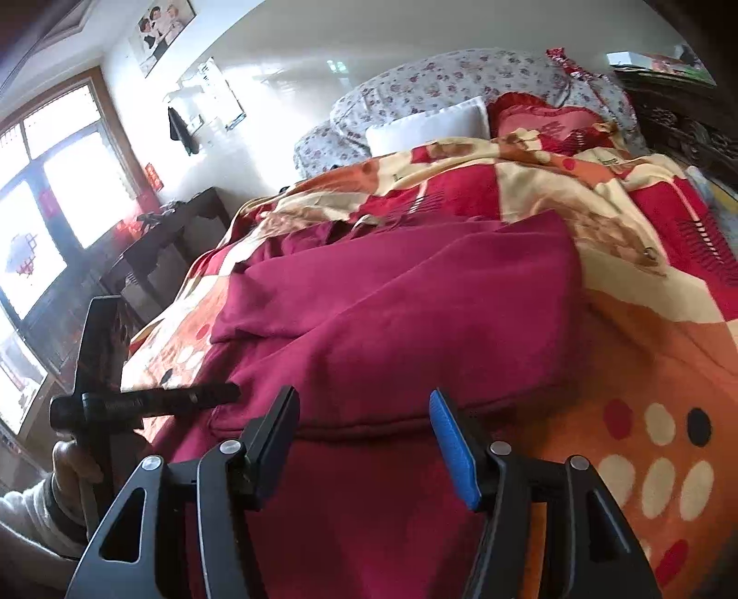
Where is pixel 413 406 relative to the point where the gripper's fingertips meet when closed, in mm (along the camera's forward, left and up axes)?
(33, -28, -17)

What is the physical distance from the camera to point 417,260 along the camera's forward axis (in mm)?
238

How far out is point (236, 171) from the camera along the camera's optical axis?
1.512 m

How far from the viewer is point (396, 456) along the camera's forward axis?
15.1 centimetres

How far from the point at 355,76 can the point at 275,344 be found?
49.94 inches

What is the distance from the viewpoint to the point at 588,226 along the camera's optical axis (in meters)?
0.255

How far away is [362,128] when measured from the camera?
84.6 centimetres

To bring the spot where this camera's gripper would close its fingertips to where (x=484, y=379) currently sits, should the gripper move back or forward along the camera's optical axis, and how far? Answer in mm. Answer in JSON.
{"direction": "forward", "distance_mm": 21}

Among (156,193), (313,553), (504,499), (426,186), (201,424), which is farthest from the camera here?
(156,193)

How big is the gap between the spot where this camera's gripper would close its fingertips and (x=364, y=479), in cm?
6.0

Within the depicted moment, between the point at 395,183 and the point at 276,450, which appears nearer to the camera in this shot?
the point at 276,450

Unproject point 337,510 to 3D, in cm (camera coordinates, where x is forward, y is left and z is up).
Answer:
(13.4, 1.5, -11.0)

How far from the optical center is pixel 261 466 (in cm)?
6.8

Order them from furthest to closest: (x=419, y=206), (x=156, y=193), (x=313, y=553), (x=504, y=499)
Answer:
(x=156, y=193) > (x=419, y=206) > (x=313, y=553) > (x=504, y=499)

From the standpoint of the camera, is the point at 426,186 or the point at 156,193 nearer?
the point at 426,186

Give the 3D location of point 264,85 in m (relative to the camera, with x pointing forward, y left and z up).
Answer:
(1.047, 0.523, 1.227)

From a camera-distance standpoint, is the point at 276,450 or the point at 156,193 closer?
the point at 276,450

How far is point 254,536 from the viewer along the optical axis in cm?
13.5

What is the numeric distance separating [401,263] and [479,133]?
67.8 cm

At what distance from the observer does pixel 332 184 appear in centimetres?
58.6

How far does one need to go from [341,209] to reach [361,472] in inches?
17.86

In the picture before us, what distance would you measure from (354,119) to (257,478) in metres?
1.089

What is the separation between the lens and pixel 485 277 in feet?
0.595

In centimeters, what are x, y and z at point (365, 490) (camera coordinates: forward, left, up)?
(14.0, -0.1, -9.9)

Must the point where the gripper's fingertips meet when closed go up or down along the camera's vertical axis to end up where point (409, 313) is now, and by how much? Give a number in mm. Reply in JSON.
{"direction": "up", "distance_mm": 40}

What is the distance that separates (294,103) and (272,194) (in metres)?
0.607

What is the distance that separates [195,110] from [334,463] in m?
2.107
